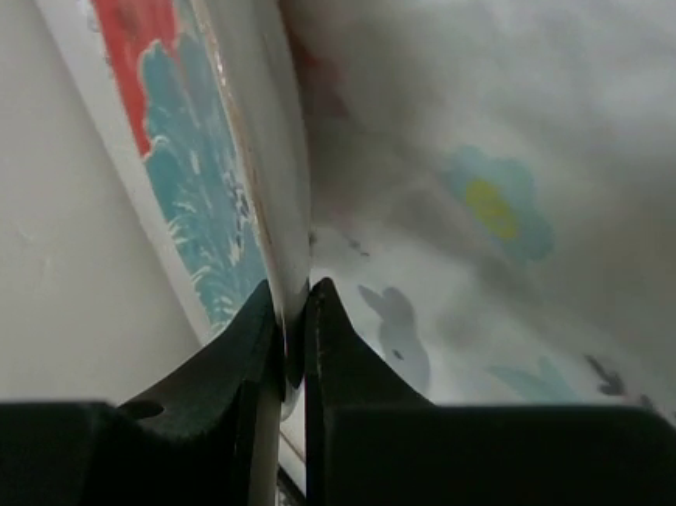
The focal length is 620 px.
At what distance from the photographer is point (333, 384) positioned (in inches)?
3.33

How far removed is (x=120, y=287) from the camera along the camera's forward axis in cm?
74.1

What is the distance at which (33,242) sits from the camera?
67.9 cm

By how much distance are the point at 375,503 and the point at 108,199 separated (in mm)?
731

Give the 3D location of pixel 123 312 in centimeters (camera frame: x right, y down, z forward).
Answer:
(-26.3, 7.3, 75.2)

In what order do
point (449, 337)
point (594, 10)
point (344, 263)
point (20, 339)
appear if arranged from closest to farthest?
point (594, 10) → point (449, 337) → point (344, 263) → point (20, 339)

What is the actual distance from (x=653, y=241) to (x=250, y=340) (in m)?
0.064

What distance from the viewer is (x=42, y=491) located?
0.031 m

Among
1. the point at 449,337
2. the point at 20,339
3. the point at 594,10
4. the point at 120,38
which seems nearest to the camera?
the point at 594,10

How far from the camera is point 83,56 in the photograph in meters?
0.508

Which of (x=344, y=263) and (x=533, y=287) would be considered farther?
(x=344, y=263)

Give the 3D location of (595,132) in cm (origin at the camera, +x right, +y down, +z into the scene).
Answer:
(3.7, -1.8, 8.9)

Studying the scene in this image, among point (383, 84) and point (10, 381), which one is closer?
point (383, 84)

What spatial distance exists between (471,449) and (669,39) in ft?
0.206

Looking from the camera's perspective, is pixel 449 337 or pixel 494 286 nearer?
pixel 494 286

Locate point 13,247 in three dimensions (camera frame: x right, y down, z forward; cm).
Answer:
(-36.2, -0.6, 67.1)

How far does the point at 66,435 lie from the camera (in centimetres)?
3.3

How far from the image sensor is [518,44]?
3.64 inches

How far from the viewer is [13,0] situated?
0.605 meters

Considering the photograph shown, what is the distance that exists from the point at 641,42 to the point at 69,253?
71.7 cm

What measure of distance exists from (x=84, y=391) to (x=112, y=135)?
0.341 metres

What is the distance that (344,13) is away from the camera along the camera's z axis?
5.02 inches

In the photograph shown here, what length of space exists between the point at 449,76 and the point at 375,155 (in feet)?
0.131
